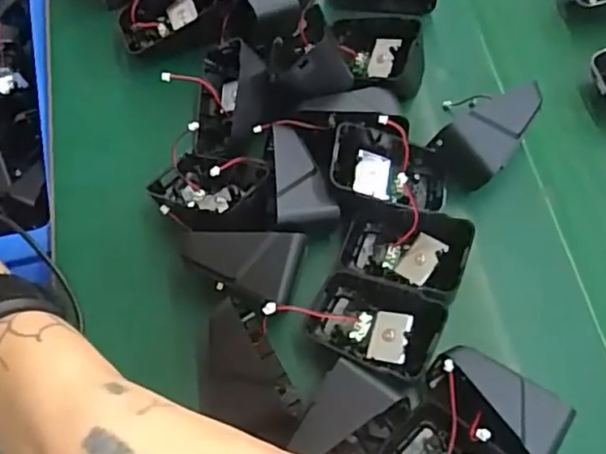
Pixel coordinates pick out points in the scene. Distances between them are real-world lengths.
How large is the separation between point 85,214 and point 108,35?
5.41 inches

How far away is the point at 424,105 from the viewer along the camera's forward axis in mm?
403

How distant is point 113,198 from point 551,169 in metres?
0.275

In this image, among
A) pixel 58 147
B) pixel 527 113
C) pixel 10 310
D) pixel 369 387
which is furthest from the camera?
pixel 58 147

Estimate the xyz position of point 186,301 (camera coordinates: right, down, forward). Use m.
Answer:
(-0.069, 0.044, 0.366)

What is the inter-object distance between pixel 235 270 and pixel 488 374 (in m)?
0.136

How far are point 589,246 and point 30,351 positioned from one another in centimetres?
31.4

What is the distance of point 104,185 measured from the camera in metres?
0.388

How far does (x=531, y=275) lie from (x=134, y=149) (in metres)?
0.256

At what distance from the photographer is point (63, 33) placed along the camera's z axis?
44.3 cm

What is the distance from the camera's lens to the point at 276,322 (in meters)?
0.342

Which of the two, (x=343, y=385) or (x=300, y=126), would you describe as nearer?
(x=343, y=385)

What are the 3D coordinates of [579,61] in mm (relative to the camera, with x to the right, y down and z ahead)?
(195, -117, 435)

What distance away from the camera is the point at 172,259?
0.377m

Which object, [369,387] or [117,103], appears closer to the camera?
[369,387]

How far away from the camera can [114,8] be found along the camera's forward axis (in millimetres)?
446

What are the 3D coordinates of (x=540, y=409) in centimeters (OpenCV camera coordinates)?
(11.2, 8.6, 28.9)

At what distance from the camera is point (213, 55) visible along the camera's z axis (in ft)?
1.286

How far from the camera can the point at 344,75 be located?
1.217 ft

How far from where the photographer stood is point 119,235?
0.384 metres

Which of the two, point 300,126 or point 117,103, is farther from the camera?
point 117,103

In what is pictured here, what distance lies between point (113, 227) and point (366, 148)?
16.4cm

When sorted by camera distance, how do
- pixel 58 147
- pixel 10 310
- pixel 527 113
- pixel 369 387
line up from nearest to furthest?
pixel 10 310 → pixel 369 387 → pixel 527 113 → pixel 58 147
